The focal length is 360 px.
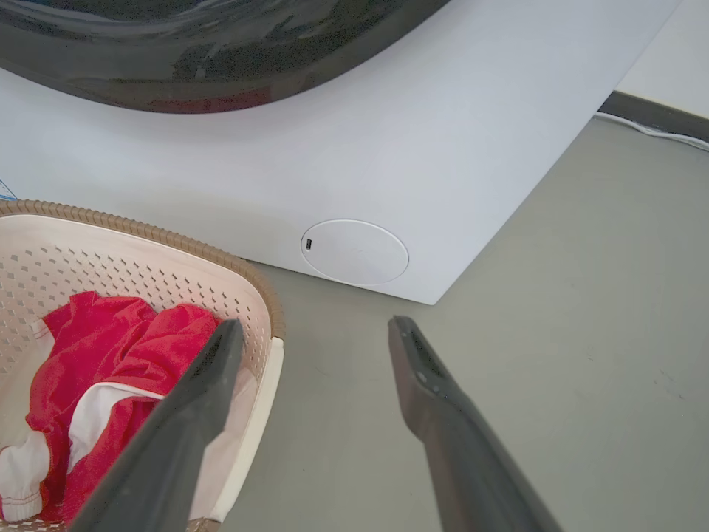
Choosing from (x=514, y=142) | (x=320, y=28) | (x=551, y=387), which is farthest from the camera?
(x=551, y=387)

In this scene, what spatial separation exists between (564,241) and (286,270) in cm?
40.9

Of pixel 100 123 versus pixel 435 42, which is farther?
pixel 100 123

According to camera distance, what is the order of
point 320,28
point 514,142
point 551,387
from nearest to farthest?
point 320,28, point 514,142, point 551,387

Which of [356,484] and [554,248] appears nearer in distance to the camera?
[356,484]

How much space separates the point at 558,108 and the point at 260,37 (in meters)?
0.195

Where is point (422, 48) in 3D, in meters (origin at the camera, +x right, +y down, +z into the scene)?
(0.041, -0.133, 0.236)

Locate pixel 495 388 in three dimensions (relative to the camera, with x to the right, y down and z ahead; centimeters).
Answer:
(16.5, 14.4, 43.5)

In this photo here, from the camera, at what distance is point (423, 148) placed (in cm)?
29.7

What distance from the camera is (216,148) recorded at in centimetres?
32.1

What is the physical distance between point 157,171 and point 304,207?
15.4 cm

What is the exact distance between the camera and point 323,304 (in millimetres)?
456

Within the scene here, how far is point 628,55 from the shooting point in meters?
0.223

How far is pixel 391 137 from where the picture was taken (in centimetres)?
29.2

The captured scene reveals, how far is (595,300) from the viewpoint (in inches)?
21.17

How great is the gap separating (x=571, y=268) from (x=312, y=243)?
0.383 meters

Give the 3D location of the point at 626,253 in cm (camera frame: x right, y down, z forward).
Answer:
(40.4, -1.8, 58.1)

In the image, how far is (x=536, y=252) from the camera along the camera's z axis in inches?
21.56

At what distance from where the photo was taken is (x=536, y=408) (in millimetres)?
430

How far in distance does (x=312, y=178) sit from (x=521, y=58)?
0.582 feet

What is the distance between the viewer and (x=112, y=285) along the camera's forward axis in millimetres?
345

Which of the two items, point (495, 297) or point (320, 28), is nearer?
point (320, 28)

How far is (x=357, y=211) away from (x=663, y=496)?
45.7cm
